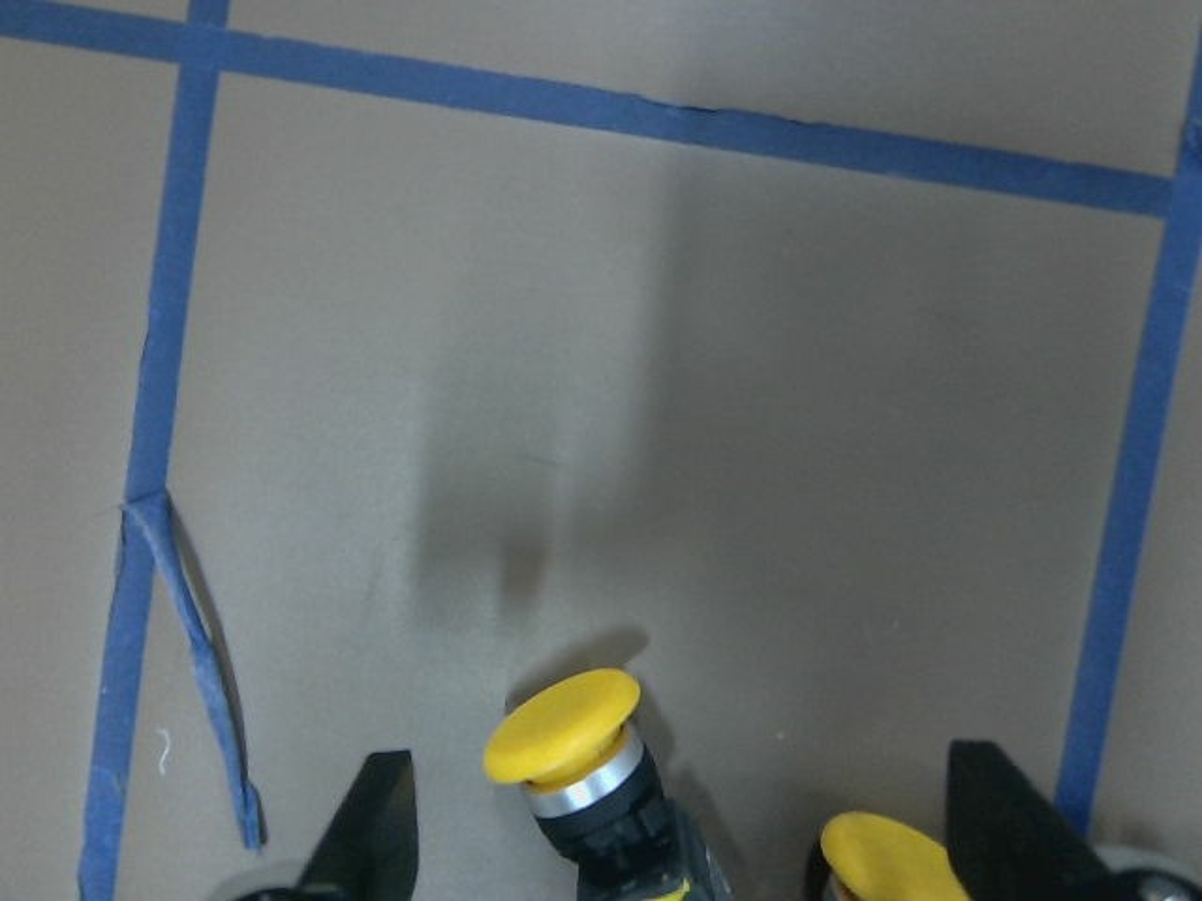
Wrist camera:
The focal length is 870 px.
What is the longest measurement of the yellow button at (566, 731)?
Probably 3.8 centimetres.
